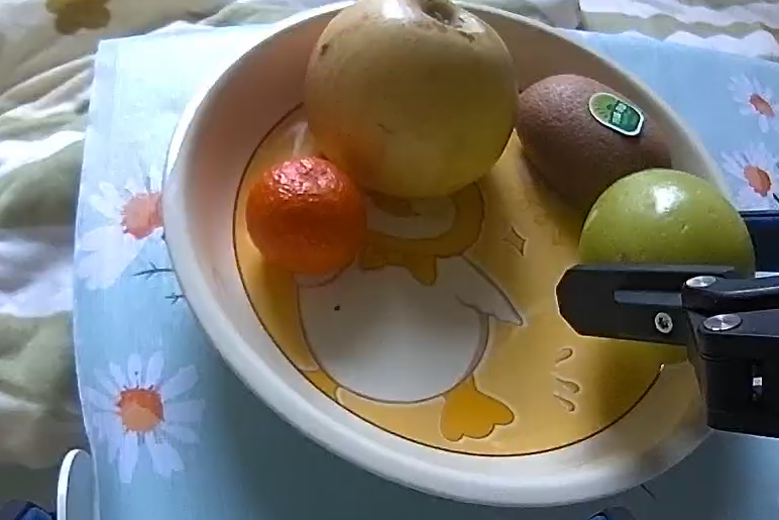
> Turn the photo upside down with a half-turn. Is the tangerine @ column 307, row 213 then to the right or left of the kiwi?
right
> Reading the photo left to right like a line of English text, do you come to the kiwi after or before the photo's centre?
after
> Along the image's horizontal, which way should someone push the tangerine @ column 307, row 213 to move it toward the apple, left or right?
right
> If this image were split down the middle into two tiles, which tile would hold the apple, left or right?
right
